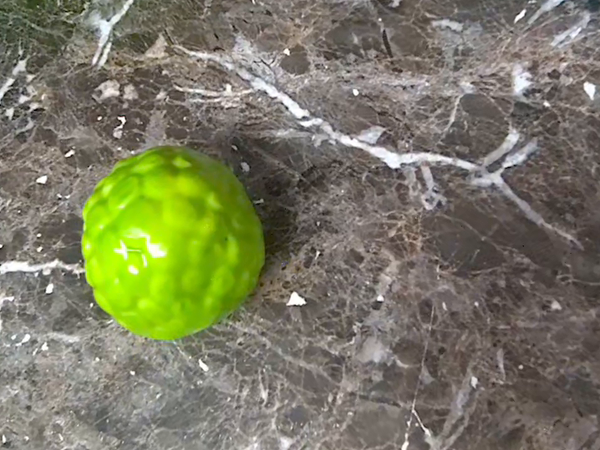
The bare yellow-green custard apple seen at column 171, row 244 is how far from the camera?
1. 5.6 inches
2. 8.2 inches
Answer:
2. 8.2 inches
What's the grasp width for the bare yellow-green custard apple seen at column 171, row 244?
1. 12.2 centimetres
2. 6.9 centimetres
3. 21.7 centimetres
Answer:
2. 6.9 centimetres
